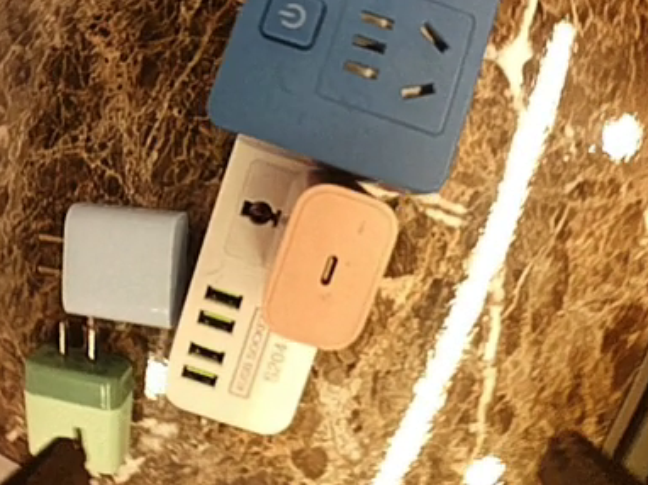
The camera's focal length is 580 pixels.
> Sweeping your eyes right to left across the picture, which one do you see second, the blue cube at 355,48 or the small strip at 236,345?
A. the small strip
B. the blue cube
A
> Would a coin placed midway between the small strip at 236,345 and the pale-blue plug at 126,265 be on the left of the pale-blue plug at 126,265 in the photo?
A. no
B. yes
A
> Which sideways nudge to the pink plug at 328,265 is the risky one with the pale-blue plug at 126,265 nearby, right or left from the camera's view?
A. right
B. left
B
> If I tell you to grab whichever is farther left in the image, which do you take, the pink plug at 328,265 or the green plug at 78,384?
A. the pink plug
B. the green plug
B
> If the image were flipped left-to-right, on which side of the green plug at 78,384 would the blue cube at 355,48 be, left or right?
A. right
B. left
B
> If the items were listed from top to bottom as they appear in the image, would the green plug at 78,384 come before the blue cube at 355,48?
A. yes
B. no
B
